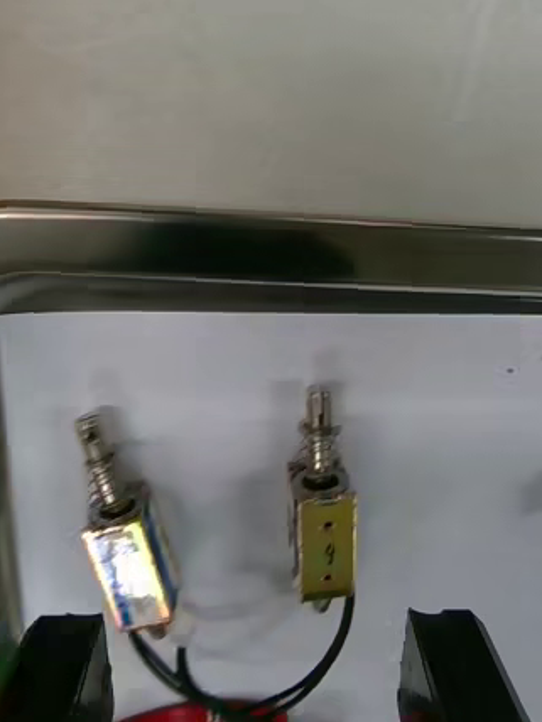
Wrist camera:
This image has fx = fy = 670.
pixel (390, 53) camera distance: 5 inches
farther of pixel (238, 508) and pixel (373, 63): Pixel (238, 508)
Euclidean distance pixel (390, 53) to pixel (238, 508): 4 inches
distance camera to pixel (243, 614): 7 inches
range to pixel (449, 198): 6 inches
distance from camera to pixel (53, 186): 5 inches
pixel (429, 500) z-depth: 7 inches
